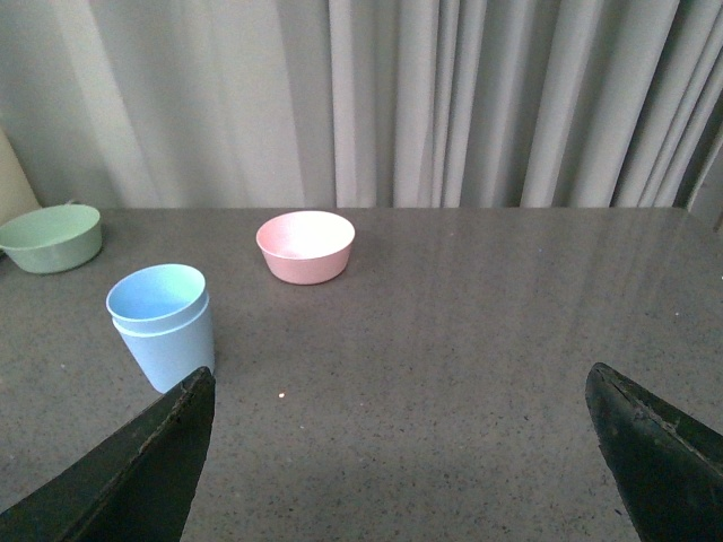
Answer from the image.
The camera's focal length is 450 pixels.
1. Under 30 cm from the camera, the grey table at <476, 340>? Reply YES or NO.
NO.
2. Figure out whether the spot at <503, 117> or the blue cups at <162, 323> is nearer the camera.
blue cups at <162, 323>
3. what is distance between the blue cups at <162, 323> and the grey table at <476, 340>
(in cm) A rough figure will do. Leave out the unit.
29
4. When you look at this picture and think about how far things are from the camera, which would you say is nearer, the pink bowl at <305, 246> or the spot at <620, 377>?
spot at <620, 377>
5. Find the depth of the spot at <17, 270>. (in cm) A rough figure will do. Leave out the unit.
58
